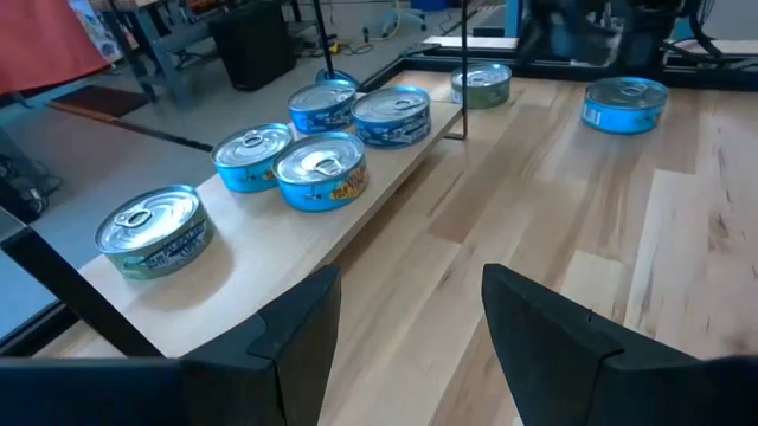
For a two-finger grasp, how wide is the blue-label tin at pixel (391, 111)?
7.9 centimeters
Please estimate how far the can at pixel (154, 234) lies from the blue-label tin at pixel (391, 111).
24.8 centimeters
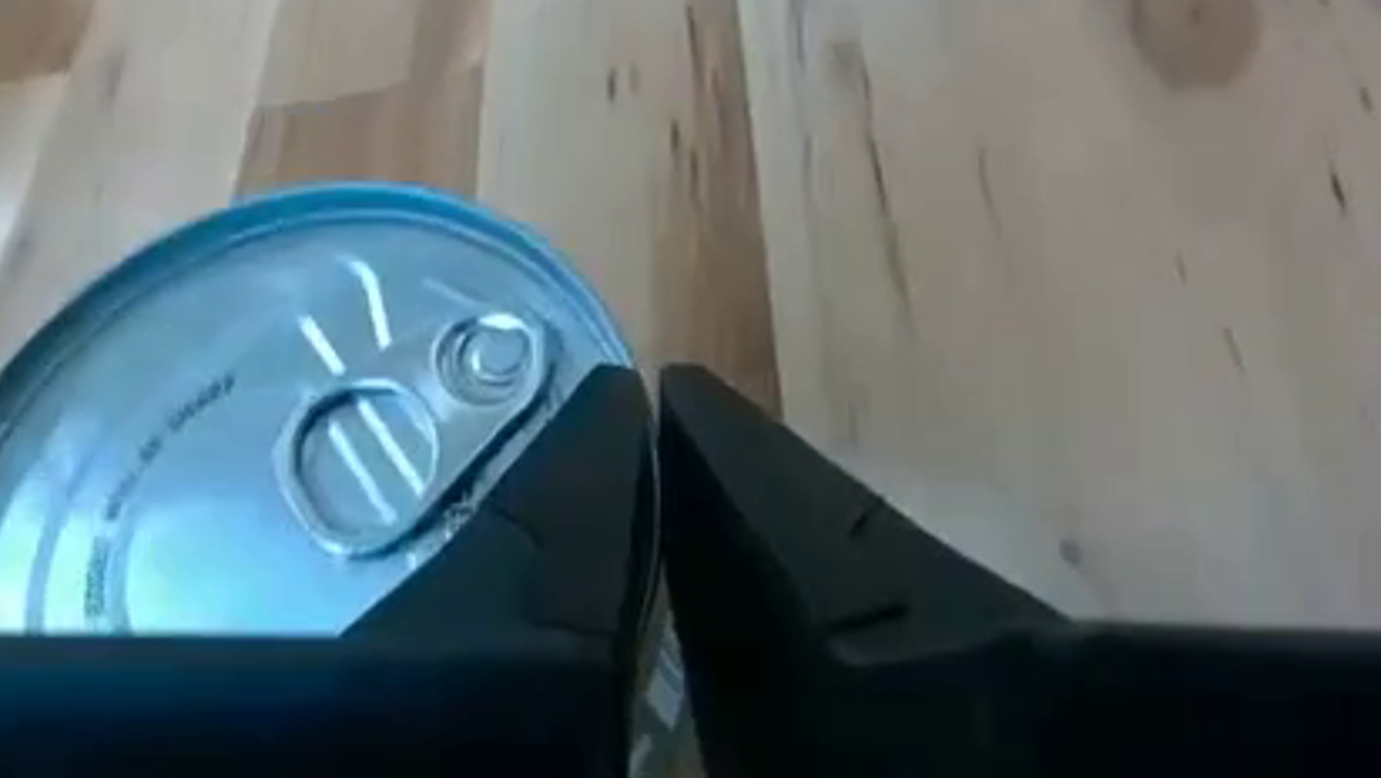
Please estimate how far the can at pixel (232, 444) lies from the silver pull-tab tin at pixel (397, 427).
1.9 centimeters
